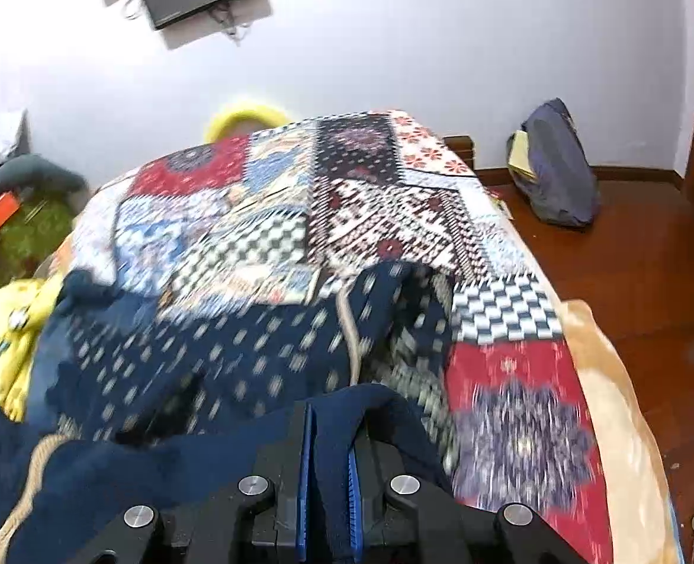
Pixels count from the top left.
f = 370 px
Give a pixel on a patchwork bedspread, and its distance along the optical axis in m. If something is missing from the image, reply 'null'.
[380, 210], 0.51 m
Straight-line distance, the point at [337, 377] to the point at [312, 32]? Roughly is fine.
1.24 m
